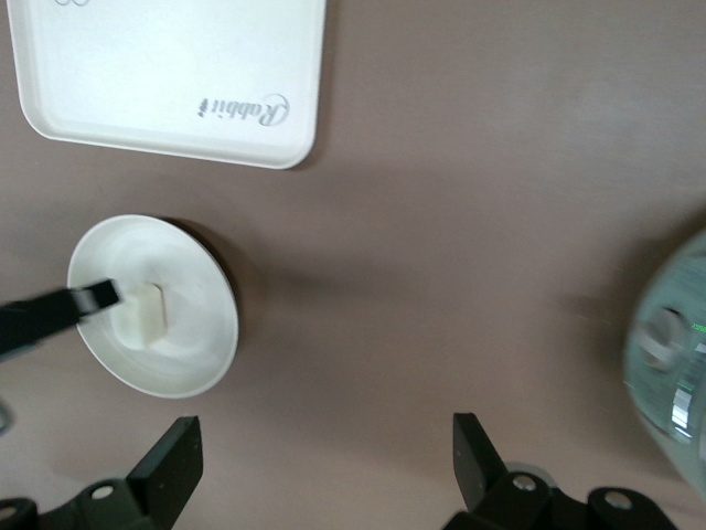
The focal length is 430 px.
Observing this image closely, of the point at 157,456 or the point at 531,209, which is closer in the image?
the point at 157,456

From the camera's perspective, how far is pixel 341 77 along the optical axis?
1.153ft

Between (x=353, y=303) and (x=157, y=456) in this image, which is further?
(x=353, y=303)

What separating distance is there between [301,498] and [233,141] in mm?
392

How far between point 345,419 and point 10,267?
431 millimetres

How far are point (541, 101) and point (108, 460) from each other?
0.634 metres

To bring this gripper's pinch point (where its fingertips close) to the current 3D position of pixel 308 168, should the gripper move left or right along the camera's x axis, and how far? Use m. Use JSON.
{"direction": "left", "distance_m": 0.031}

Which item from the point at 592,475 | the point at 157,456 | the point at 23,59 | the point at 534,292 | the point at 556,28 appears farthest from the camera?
the point at 23,59

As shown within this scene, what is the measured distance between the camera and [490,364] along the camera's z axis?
38.6cm

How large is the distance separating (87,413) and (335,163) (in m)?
0.450

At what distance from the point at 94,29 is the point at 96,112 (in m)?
0.073

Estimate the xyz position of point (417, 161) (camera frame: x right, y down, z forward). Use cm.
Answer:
(5.1, -8.7, 35.5)

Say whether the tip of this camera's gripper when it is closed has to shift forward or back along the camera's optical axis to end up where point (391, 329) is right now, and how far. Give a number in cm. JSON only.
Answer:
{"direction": "forward", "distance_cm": 23.7}

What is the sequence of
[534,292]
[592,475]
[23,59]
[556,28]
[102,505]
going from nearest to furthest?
[102,505] < [556,28] < [534,292] < [592,475] < [23,59]

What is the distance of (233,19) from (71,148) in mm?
222

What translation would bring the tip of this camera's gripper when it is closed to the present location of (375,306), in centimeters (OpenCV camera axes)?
(2.9, -2.3, 23.4)

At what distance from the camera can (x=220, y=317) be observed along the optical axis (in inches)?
17.26

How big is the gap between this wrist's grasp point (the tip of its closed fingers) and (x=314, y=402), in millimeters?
292

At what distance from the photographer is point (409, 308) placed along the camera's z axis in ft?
1.280

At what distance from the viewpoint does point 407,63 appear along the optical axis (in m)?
0.336

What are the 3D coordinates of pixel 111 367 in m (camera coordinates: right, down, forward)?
(-0.272, 0.112, 0.473)

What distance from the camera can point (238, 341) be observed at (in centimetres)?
44.6

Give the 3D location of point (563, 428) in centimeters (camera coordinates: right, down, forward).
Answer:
(18.8, 14.7, 38.5)

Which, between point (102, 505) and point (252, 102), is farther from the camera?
point (252, 102)

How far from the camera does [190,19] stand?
0.367 metres

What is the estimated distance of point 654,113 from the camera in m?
0.305

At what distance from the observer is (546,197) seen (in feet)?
1.107
